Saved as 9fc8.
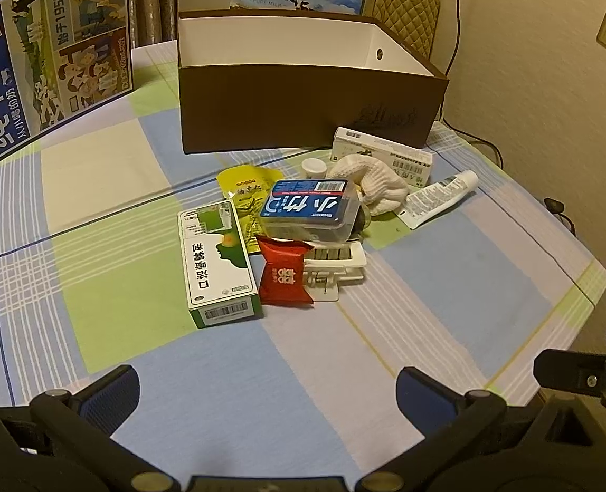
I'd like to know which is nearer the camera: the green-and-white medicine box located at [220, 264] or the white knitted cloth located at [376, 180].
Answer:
the green-and-white medicine box
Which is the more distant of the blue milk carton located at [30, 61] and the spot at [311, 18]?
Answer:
the spot at [311, 18]
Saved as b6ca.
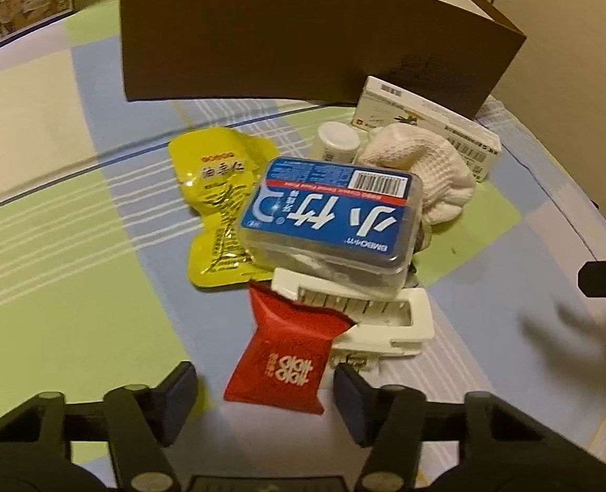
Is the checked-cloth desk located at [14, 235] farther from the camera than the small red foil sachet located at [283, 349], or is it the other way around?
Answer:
the checked-cloth desk
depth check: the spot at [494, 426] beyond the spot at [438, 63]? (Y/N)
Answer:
N
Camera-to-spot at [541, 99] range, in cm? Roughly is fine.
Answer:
76 cm
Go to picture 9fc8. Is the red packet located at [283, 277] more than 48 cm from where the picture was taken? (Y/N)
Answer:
N
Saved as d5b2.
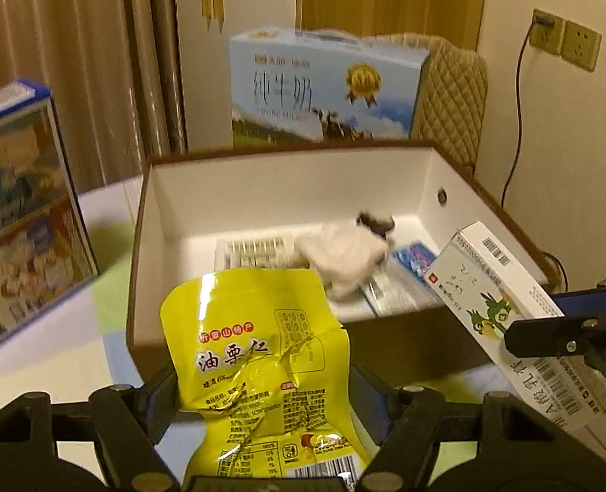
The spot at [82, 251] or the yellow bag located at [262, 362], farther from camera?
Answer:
the spot at [82, 251]
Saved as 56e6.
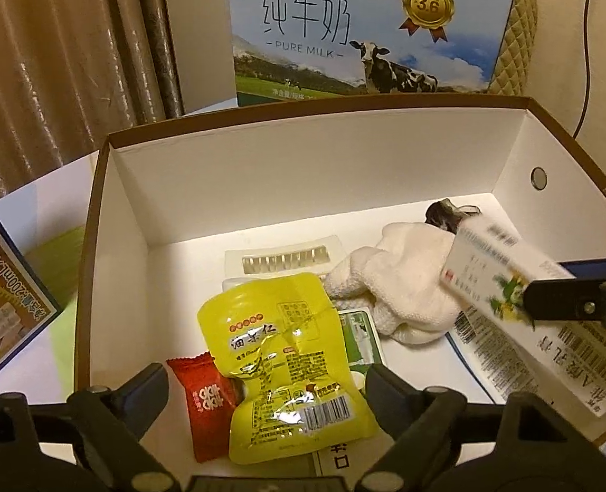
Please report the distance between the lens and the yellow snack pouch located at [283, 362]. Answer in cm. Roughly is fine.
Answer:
21 cm
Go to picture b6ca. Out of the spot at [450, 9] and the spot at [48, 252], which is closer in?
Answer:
the spot at [48, 252]
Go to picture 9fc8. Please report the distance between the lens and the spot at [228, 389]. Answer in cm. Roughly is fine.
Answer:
28 cm
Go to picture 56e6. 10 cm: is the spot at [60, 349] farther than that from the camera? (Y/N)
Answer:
Y
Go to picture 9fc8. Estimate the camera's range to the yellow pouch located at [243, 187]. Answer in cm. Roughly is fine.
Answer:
40 cm
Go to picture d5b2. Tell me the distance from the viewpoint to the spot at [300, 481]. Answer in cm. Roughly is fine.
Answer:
6 cm
